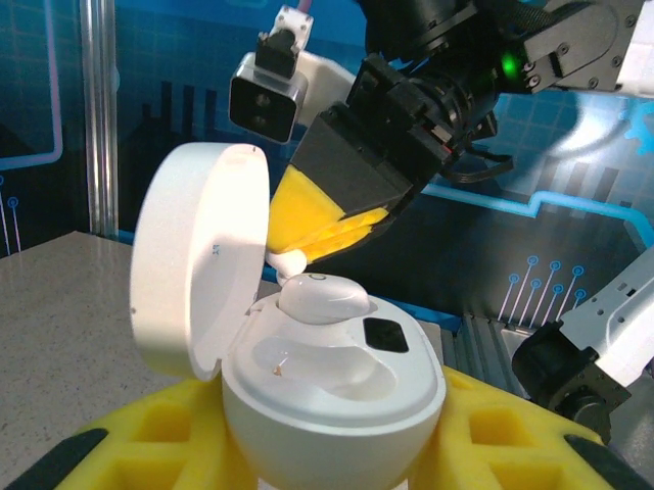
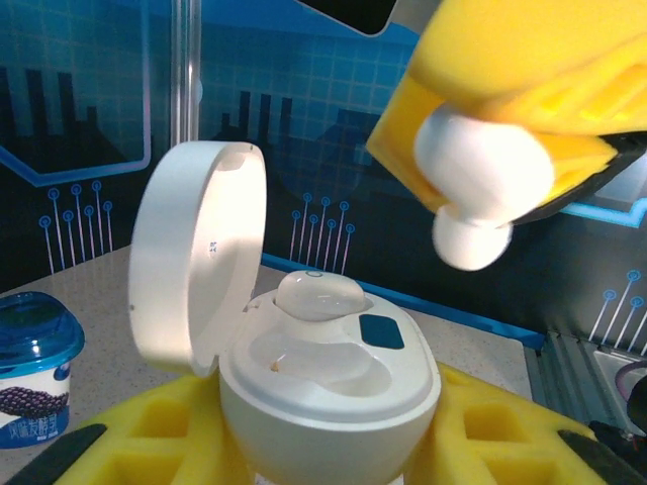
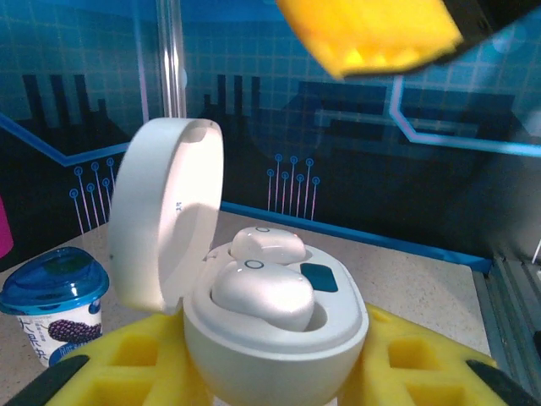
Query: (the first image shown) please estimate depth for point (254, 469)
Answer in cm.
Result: 6.4
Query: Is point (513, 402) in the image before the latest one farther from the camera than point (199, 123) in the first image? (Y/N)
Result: N
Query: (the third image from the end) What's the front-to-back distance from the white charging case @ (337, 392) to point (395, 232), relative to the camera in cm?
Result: 63.8
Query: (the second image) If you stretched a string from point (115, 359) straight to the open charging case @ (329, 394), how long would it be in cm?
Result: 47.7
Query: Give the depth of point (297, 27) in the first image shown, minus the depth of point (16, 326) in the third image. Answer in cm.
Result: -18.9
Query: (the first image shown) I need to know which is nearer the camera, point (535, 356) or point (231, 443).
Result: point (231, 443)
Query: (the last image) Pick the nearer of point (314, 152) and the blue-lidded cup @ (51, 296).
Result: blue-lidded cup @ (51, 296)
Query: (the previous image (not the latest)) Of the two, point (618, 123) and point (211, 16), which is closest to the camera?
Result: point (618, 123)
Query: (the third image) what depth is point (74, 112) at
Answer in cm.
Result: 59.2
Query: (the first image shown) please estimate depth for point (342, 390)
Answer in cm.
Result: 6.1
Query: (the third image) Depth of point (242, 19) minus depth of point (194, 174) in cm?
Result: 59.3
